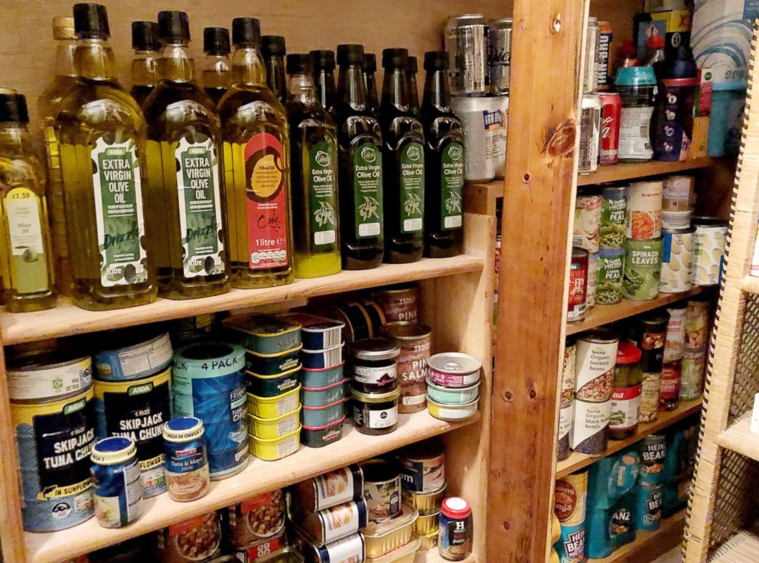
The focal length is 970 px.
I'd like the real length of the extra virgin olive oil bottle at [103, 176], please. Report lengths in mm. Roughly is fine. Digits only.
324
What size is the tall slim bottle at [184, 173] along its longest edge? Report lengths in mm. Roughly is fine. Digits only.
317
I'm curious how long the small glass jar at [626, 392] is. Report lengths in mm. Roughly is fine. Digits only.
158
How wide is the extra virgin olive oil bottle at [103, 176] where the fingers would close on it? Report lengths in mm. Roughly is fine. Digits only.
84
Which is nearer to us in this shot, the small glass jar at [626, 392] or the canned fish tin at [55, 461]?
canned fish tin
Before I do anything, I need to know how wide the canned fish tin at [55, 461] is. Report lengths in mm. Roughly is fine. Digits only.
77
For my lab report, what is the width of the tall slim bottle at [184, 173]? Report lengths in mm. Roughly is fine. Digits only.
79
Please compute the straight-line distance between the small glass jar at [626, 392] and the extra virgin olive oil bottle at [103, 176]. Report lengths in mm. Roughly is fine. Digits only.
944
